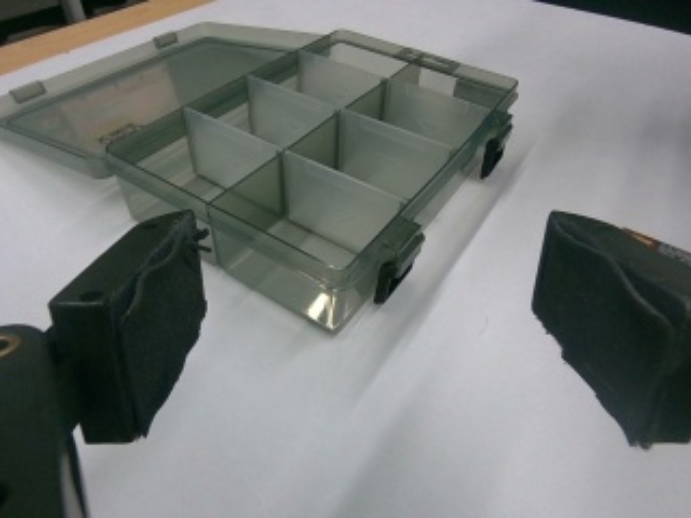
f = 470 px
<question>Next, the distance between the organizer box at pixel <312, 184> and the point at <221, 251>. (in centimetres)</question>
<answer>5 cm</answer>
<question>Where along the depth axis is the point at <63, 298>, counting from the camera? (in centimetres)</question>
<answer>7 cm</answer>
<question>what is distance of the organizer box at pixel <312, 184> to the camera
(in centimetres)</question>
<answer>22 cm</answer>
